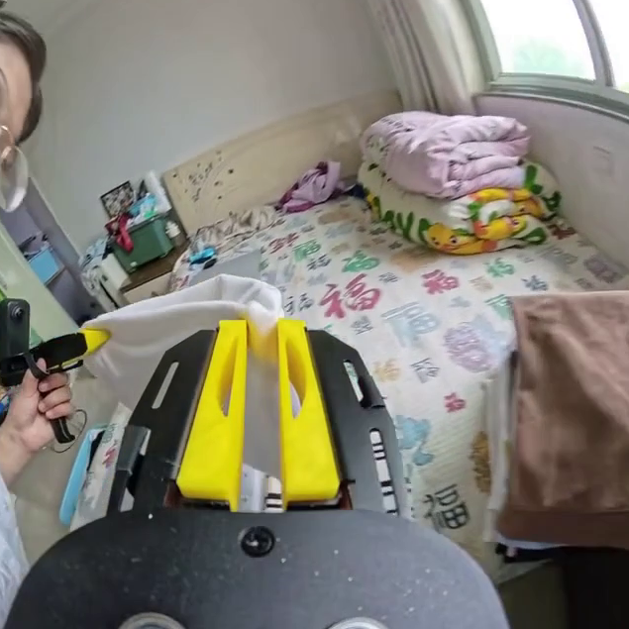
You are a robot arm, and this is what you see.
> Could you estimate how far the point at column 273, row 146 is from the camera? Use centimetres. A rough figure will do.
~185 cm
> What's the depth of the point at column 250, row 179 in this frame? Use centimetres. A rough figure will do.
~197 cm
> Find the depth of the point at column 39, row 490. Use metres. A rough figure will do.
~1.10 m
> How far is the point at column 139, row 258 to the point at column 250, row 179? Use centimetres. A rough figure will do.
~110 cm
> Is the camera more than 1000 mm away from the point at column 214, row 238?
Yes
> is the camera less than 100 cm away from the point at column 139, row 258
No
